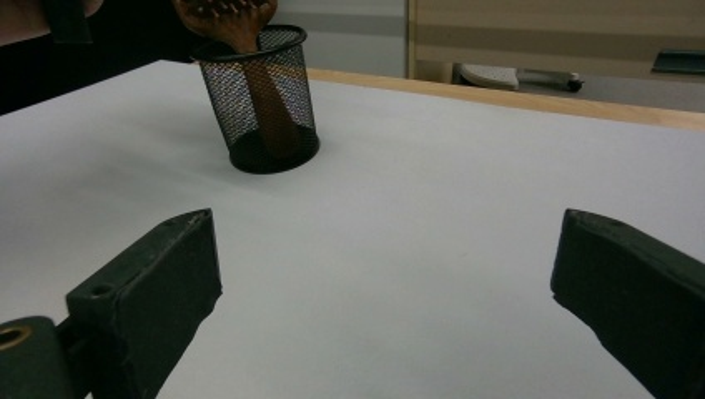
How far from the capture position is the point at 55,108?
46.6cm

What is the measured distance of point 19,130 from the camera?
41.7 cm

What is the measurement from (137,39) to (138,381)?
1.248 meters

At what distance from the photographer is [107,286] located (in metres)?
0.061

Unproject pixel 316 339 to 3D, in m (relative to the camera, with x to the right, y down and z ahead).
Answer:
(-0.017, 0.070, 0.180)

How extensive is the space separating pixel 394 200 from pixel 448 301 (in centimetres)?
9.3

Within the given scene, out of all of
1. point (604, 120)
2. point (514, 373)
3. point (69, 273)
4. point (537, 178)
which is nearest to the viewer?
point (514, 373)

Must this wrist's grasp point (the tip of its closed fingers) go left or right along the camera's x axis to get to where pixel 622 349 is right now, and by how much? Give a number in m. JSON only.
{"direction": "right", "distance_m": 0.046}

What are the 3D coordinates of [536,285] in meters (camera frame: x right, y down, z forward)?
(0.101, 0.046, 0.196)

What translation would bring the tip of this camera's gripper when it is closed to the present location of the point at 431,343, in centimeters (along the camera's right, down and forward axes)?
(3.0, 6.1, 6.2)

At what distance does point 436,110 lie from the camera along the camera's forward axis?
380 millimetres

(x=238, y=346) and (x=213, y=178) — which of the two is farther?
(x=213, y=178)

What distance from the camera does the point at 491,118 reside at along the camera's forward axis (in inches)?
14.03

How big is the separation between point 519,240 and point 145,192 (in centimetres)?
28.6

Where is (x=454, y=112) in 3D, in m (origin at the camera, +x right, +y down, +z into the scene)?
(0.108, -0.092, 0.374)

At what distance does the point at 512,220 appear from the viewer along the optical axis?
0.239m

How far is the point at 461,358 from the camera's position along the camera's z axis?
16.7cm

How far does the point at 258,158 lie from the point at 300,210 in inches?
2.66

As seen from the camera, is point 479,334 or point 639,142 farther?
point 639,142

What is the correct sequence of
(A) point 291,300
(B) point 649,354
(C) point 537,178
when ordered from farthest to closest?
(C) point 537,178 → (A) point 291,300 → (B) point 649,354

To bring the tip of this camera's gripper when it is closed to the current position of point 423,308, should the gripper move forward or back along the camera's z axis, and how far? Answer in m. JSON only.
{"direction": "forward", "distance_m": 0.078}

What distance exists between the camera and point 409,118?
1.215 feet

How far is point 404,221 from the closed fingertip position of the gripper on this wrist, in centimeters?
13.5

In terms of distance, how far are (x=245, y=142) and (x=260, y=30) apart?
0.312 ft

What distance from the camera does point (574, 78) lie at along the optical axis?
6.104 feet

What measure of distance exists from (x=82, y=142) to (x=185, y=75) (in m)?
0.206

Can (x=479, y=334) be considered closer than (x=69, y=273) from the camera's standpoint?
Yes
